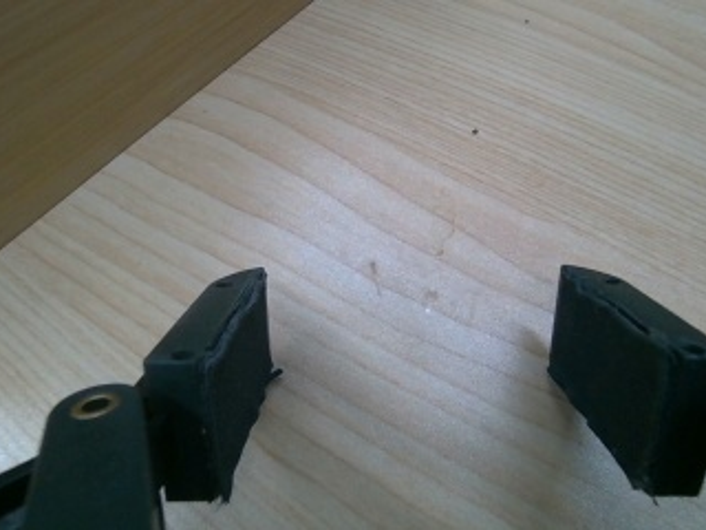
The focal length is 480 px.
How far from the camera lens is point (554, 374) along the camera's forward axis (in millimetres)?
101

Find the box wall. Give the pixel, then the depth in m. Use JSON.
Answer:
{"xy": [38, 113], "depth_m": 0.116}

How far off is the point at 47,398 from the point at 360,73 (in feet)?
0.41

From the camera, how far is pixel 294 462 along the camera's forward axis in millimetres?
95

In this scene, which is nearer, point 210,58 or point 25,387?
point 25,387

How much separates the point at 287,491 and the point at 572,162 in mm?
112

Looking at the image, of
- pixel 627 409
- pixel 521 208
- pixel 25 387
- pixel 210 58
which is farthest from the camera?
pixel 210 58

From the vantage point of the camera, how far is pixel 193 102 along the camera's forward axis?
0.15m

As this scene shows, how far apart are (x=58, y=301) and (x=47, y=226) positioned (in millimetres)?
24

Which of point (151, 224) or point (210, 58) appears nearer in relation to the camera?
point (151, 224)

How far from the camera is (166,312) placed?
0.11 meters

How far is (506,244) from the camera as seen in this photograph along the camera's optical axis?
0.395 feet

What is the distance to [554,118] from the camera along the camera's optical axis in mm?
143

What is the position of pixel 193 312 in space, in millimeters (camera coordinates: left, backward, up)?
(24, -74, -7)

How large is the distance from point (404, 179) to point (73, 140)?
87 millimetres

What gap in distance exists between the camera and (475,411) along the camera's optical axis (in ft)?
0.33

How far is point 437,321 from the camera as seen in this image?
0.362 feet

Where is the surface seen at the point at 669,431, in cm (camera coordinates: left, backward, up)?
(-4.2, -6.2, -2.2)
